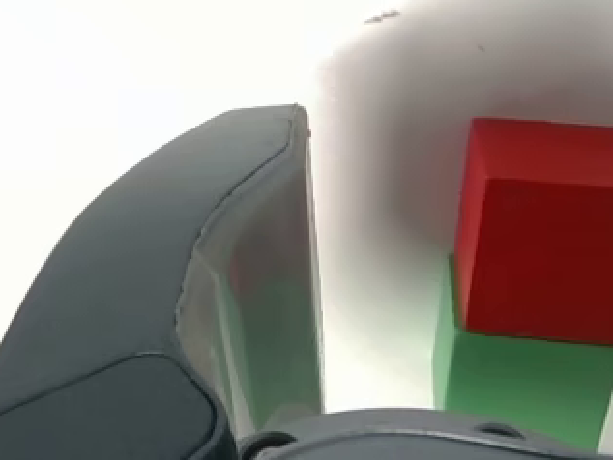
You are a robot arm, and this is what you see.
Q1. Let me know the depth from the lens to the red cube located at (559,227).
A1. 0.164m

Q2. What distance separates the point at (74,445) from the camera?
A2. 0.068m

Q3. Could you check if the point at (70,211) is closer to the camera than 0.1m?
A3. no

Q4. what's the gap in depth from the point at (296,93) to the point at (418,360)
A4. 0.037m

